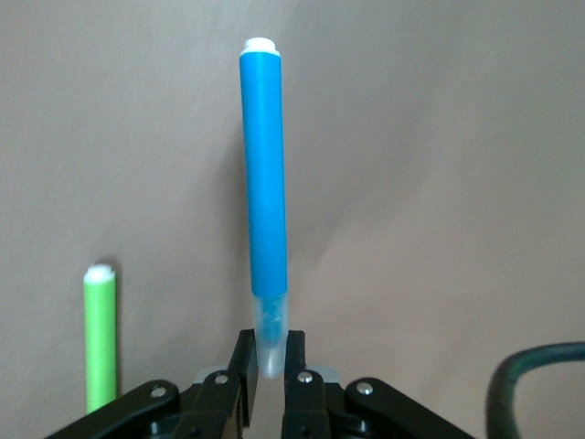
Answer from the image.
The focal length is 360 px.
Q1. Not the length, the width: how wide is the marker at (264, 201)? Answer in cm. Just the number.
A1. 1.3

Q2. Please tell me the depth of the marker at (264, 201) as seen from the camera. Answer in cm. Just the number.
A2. 12.2

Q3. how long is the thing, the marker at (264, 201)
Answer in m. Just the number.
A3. 0.129

